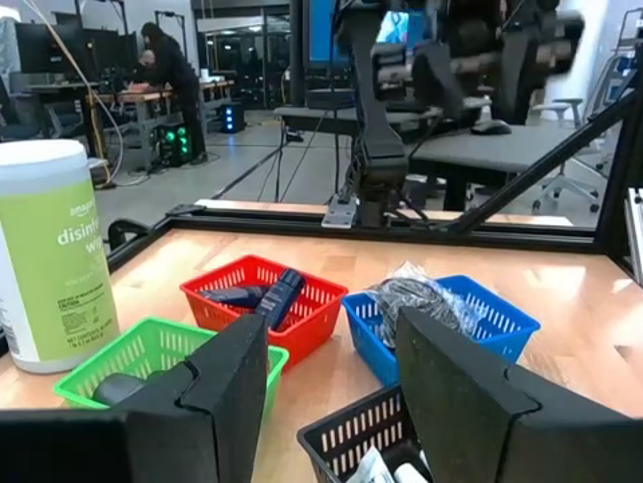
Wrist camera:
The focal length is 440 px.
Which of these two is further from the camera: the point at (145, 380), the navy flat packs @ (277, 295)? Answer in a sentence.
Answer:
I'd go with the navy flat packs @ (277, 295).
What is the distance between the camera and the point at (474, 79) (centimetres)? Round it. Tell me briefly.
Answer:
43 centimeters, roughly.
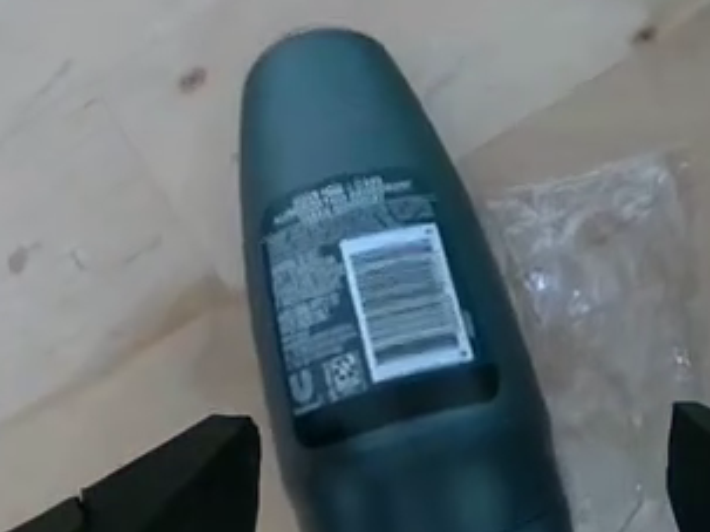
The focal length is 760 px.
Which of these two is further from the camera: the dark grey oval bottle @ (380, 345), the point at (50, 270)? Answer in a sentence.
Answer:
I'd go with the point at (50, 270).
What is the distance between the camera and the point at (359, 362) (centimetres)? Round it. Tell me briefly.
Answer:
11 centimeters, roughly.
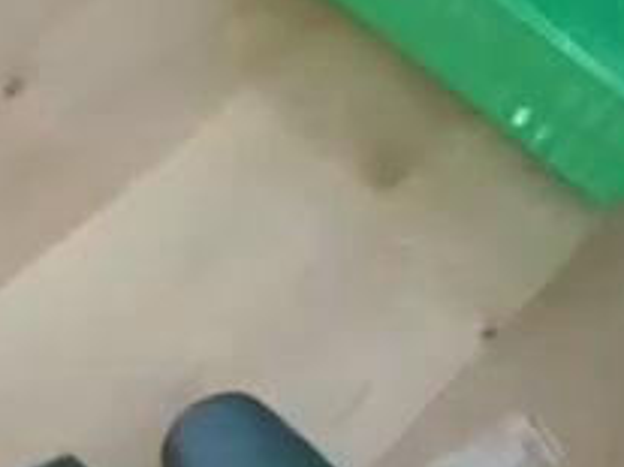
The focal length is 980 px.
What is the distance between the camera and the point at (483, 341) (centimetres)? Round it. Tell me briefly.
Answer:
26 centimeters, roughly.
